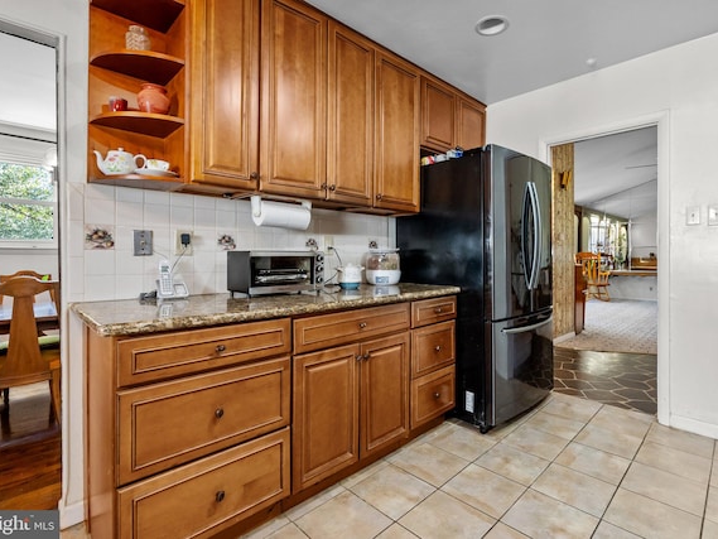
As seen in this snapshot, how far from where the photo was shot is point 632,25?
6.82ft

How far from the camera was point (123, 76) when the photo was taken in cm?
173

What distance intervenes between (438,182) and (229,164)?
1383mm

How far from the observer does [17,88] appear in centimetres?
311

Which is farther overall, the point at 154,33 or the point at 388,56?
the point at 388,56

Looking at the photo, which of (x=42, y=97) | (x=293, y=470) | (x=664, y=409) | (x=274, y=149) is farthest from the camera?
(x=42, y=97)

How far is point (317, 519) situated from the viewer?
5.11 ft

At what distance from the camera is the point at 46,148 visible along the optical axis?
13.6ft

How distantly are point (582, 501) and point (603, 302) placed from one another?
328 inches

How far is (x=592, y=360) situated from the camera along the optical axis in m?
3.84

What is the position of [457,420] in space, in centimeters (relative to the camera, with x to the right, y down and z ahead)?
(65, 100, 245)

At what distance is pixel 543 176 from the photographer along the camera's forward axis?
8.37ft

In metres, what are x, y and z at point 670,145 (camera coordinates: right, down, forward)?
(1.98, -0.79, 2.29)

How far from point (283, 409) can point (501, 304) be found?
1421 mm

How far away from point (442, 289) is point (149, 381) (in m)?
1.59

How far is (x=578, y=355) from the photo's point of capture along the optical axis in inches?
159

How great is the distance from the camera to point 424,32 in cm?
220

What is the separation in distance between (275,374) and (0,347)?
2.50m

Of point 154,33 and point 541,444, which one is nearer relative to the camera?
point 154,33

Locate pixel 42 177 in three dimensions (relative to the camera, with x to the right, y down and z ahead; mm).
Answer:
(-3373, -986, 4164)

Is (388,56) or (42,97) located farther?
(42,97)

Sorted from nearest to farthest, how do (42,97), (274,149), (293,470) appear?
(293,470) < (274,149) < (42,97)

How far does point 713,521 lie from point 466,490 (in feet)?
3.21
